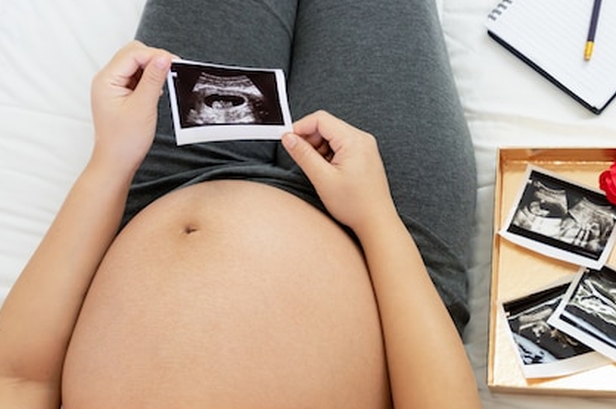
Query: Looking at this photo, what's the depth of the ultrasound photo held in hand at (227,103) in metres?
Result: 1.35
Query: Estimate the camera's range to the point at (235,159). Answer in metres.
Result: 1.42
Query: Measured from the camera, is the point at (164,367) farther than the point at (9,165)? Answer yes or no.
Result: no
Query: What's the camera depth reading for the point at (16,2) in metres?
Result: 1.63
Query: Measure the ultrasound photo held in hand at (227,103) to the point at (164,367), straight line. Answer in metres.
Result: 0.27
